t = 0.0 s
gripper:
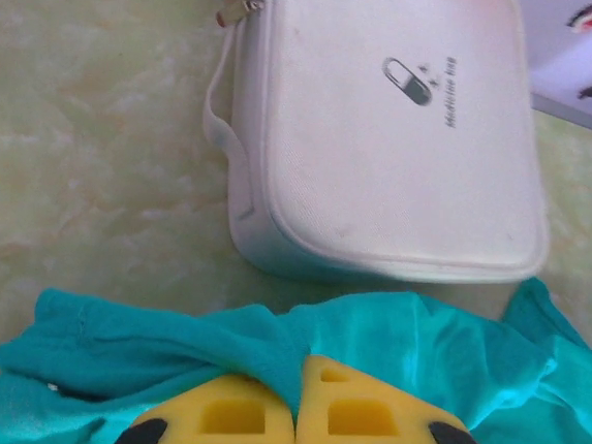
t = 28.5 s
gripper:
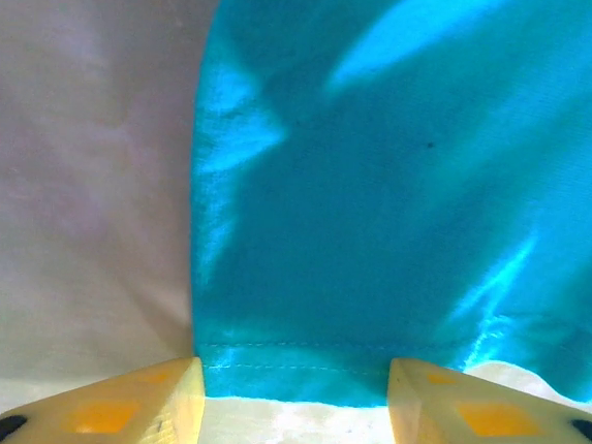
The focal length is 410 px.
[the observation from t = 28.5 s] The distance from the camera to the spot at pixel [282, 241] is 7.8 centimeters.
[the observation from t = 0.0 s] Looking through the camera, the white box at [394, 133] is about 26.0 centimeters away.
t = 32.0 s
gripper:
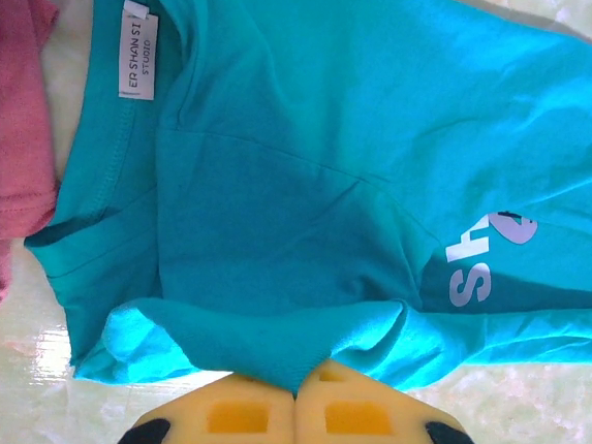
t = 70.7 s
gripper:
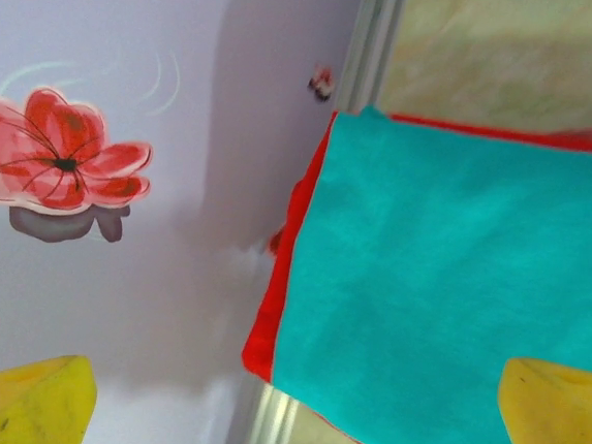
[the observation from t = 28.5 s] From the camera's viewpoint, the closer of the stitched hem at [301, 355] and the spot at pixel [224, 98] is the spot at pixel [224, 98].
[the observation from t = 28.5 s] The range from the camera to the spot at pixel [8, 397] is 9.2 centimeters.
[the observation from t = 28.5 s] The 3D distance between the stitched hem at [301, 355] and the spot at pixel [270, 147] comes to 4.9 centimeters.
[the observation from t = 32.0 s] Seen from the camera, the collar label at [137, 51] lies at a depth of 19.0 centimeters.
